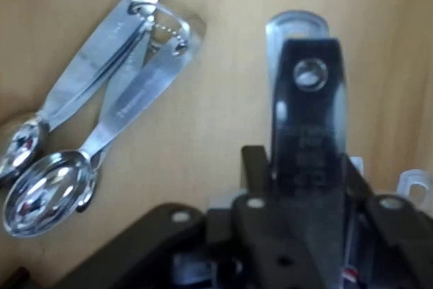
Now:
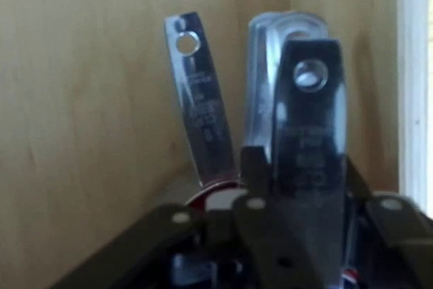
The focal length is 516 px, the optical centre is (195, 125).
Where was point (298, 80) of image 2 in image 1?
moved
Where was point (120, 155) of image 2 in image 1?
hidden
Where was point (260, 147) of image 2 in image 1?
on the gripper
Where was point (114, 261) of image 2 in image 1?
on the gripper
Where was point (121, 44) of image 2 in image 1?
hidden
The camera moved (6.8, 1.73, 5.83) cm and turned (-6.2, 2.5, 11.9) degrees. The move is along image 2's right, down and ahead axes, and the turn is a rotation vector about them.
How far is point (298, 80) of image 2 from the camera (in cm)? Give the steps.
In image 1: it moved, so can't triangulate
Estimated depth: about 14.4 cm
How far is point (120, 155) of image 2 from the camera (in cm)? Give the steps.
In image 1: hidden, so can't triangulate
Estimated depth: about 24.2 cm
